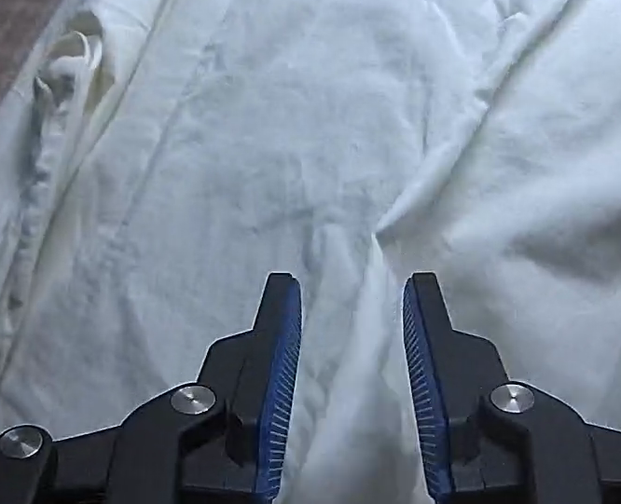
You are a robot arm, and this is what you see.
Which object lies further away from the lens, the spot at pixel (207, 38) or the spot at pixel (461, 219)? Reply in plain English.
The more distant is the spot at pixel (207, 38).
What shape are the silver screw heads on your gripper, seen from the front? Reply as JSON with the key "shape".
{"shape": "round"}
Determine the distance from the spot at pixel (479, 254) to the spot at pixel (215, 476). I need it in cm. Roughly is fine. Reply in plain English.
approx 11 centimetres
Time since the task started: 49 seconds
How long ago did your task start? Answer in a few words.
49 seconds ago
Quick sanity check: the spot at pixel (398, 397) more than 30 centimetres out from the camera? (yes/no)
No
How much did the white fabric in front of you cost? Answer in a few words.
Can't tell from the photo.
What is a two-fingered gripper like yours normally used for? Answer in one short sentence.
It is used for grasping and holding objects.
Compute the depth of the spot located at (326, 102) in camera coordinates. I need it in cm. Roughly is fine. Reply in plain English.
22 centimetres, roughly.
